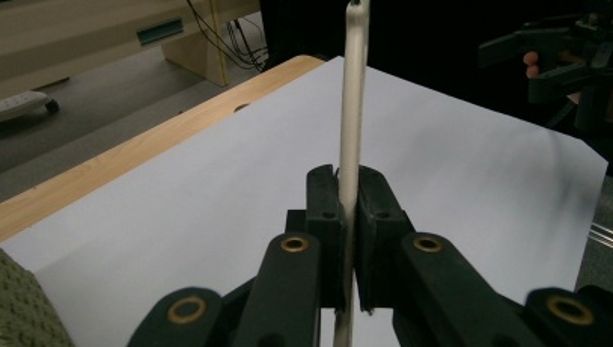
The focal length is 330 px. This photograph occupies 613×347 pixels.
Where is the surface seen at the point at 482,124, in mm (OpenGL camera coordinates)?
(284, 79, -522)

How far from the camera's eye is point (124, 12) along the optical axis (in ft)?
4.29

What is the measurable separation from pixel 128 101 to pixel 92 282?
1629 millimetres

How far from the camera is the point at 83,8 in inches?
47.11

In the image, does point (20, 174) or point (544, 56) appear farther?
point (20, 174)

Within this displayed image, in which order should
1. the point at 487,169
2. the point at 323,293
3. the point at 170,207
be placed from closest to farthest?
the point at 323,293 → the point at 170,207 → the point at 487,169

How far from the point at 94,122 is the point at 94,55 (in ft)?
1.33

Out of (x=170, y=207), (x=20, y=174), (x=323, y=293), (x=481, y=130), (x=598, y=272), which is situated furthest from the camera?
(x=20, y=174)

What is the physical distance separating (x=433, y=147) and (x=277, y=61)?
127.8 centimetres

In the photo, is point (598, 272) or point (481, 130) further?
point (598, 272)

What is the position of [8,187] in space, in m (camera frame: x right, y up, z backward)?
(-1.157, -0.056, -1.269)

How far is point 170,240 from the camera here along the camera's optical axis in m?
0.36

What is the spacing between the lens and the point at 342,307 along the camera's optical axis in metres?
0.09

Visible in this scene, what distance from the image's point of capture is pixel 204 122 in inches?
22.14

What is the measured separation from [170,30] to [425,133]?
139.8 centimetres

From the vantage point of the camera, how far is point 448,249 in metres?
0.07

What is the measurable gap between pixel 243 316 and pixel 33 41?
1505 mm

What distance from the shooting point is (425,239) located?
2.85 inches

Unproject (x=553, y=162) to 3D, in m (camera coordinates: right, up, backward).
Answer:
(0.348, 0.016, -0.454)

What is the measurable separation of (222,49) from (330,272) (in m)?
1.80

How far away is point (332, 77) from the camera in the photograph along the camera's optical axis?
0.63 meters

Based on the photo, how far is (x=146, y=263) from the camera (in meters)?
0.34

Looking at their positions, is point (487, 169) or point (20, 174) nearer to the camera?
point (487, 169)
